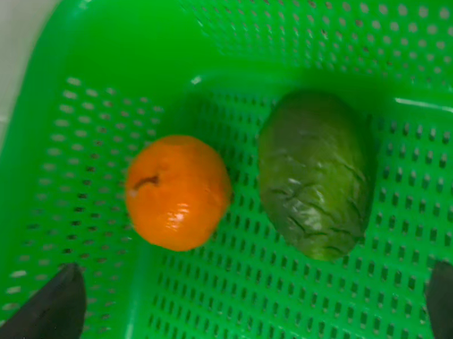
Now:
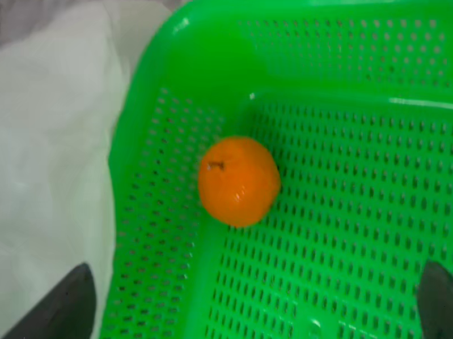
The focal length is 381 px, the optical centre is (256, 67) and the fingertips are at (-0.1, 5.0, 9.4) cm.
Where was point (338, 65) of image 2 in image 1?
[306, 52]
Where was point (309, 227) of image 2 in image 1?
[265, 246]
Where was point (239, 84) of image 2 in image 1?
[179, 65]
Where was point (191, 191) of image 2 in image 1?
[119, 201]
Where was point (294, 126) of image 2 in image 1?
[250, 119]
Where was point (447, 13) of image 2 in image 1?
out of view
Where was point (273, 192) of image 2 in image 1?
[221, 206]
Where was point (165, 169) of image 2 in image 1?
[80, 180]
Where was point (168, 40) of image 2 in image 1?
[73, 17]
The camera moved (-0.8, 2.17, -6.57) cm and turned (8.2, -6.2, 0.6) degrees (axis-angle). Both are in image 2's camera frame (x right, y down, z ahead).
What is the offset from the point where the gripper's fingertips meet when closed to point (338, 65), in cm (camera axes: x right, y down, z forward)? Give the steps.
Same point in image 1: (306, 52)
Lens distortion: small
Corrected for the turn = (306, 52) rotated by (-8.2, 6.2, -0.6) degrees = (349, 106)
Shift in y = 106 - 65 = 41 px
Pixels from centre = 106 - 67 = 39 px
Depth = (focal length * move down - pixels from centre * move ahead) / shift = (381 * 2.17 - 39 * (-6.57)) / 41 = (826.77 - (-256.23)) / 41 = 1083 / 41 = 26.4 cm
Right of the camera = (x - centre x) * depth / focal length = (338 - 256) * 26.4 / 381 = 5.7 cm
Down from the camera = (y - centre y) * depth / focal length = (65 - 67) * 26.4 / 381 = -0.1 cm
From the fingertips = (right, down, depth) - fingertips = (5.7, -0.1, 26.4) - (-0.1, 5.0, 9.4) = (5.8, -5.1, 17.0) cm
Between the fingers? no
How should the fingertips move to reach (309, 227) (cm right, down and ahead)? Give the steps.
Same point in image 1: (265, 246)
Lens distortion: small
Corrected for the turn = (265, 246) rotated by (-8.2, 6.2, -0.6) degrees = (311, 320)
Shift in y = 320 - 227 = 93 px
Pixels from centre = 320 - 67 = 253 px
Depth = (focal length * move down - pixels from centre * move ahead) / shift = (381 * 2.17 - 253 * (-6.57)) / 93 = (826.77 - (-1662.21)) / 93 = 2488.98 / 93 = 26.8 cm
Right of the camera: about 3.7 cm
Down from the camera: about 10.6 cm
From the fingertips = (right, down, depth) - fingertips = (3.7, 10.6, 26.8) - (-0.1, 5.0, 9.4) = (3.8, 5.6, 17.4) cm
Between the fingers? no
